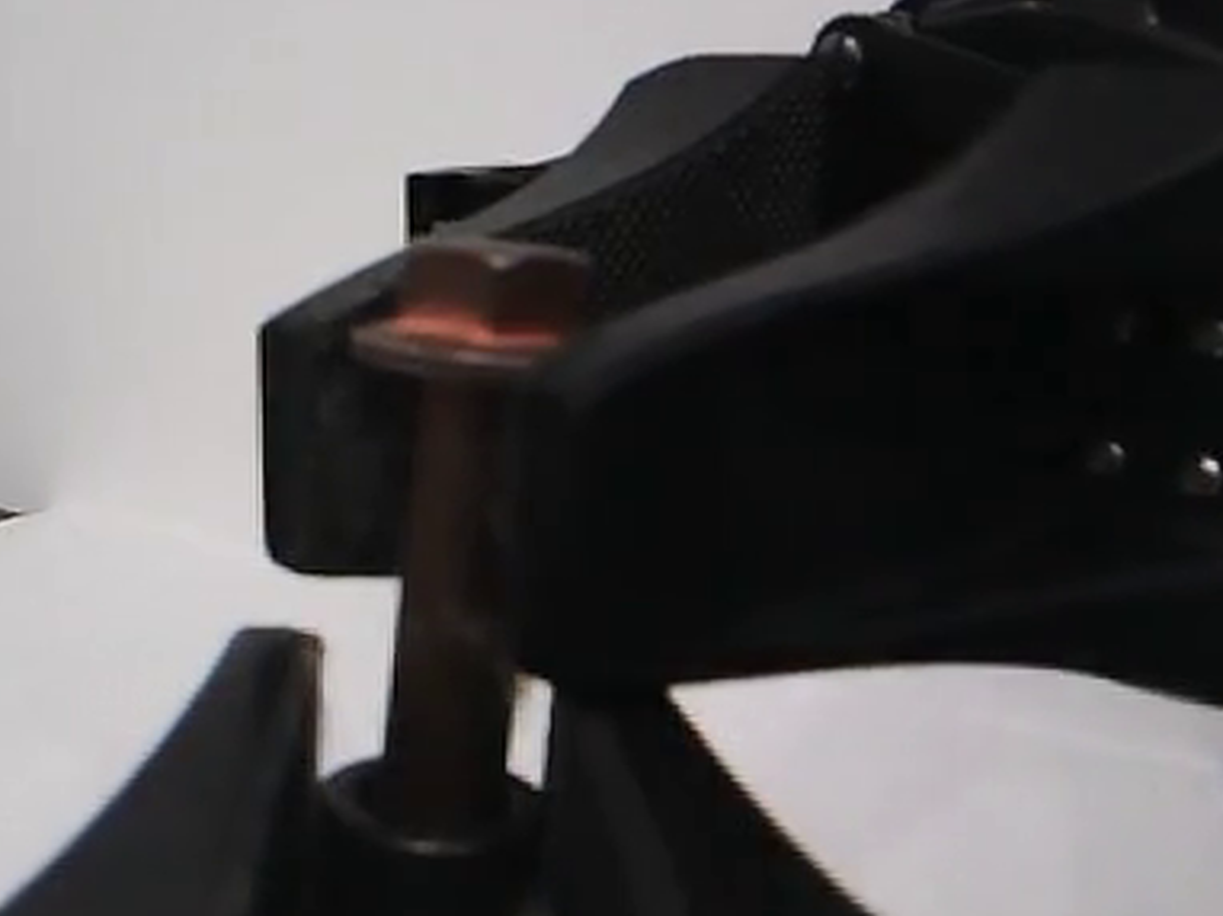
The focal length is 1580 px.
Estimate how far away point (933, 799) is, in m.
0.61
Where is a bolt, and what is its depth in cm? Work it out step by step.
Pixel: (485, 309)
Endpoints: (390, 823), (481, 240)
Size in pixels = sqrt((481 - 390)**2 + (823 - 240)**2) = 590 px
True size ~ 4.1 cm
Depth = focal length * true size / size in pixels = 1580 * 4.1 / 590 = 11.0 cm
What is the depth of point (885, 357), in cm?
11.3
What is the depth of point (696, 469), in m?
0.10
